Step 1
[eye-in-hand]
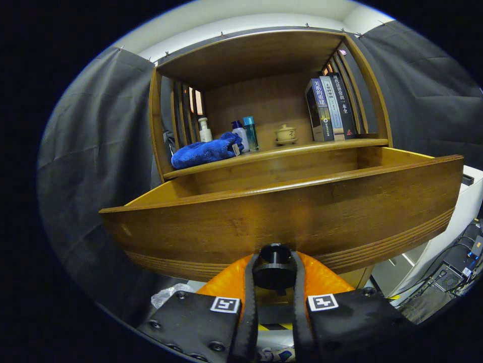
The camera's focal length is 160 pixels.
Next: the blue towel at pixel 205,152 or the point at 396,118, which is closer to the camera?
The blue towel at pixel 205,152
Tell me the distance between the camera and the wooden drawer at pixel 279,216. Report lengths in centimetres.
Approx. 12.3 cm
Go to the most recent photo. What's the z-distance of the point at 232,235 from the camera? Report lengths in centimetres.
Approx. 13.8 cm
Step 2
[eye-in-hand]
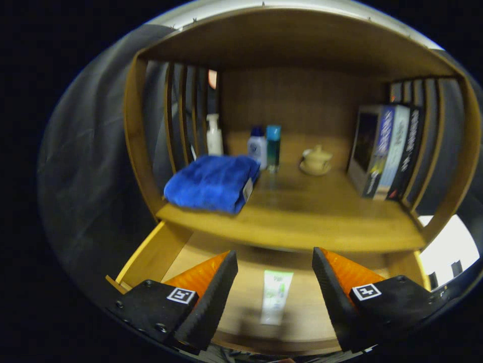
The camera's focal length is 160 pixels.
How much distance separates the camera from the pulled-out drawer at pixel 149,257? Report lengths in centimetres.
Approx. 27.6 cm
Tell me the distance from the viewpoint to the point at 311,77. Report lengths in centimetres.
Approx. 38.1 cm
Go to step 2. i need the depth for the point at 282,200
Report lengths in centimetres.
Approx. 35.1 cm
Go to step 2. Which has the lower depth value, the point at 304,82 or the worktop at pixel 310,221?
The worktop at pixel 310,221
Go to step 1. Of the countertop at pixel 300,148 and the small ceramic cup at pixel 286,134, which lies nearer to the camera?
The countertop
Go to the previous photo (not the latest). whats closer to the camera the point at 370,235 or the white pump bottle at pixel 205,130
The point at 370,235
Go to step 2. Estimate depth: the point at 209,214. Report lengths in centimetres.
Approx. 32.4 cm
